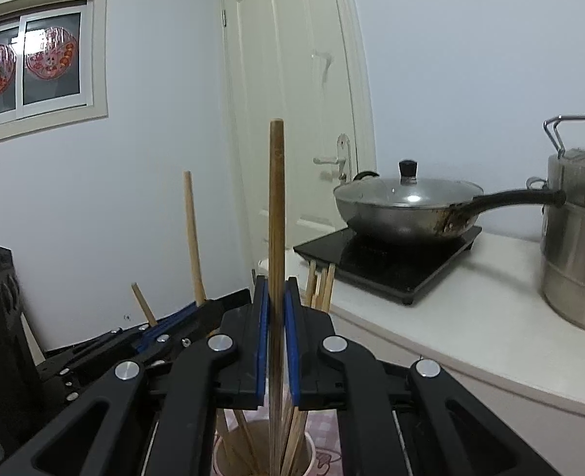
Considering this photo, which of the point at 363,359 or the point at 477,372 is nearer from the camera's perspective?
the point at 363,359

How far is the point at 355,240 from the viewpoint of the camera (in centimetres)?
61.8

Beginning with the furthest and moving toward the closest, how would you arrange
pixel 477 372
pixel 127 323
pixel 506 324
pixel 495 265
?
pixel 127 323 → pixel 495 265 → pixel 506 324 → pixel 477 372

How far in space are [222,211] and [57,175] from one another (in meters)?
0.96

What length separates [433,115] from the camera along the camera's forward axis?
70.9 centimetres

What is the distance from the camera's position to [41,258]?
44.95 inches

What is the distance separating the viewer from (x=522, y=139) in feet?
1.74

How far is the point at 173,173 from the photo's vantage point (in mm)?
1490

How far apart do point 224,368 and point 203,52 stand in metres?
1.78

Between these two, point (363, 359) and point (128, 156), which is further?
point (128, 156)

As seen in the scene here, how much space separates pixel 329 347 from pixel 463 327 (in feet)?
1.24

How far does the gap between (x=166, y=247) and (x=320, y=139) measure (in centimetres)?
102.3

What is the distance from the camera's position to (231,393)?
0.221ft

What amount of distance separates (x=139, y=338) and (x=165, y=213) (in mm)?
1484

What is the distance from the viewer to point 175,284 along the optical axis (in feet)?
5.35

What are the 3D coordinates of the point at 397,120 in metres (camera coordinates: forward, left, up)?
(0.807, -0.315, 0.339)

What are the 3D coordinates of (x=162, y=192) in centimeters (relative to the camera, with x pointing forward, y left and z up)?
(147.9, 69.1, 23.1)

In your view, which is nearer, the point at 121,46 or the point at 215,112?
the point at 121,46

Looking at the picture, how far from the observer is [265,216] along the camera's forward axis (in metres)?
1.54

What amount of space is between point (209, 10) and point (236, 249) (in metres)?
1.49

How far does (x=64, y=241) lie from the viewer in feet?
3.97

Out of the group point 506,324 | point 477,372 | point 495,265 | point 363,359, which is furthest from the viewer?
point 495,265

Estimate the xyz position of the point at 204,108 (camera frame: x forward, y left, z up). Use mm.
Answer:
(1502, 481, 712)
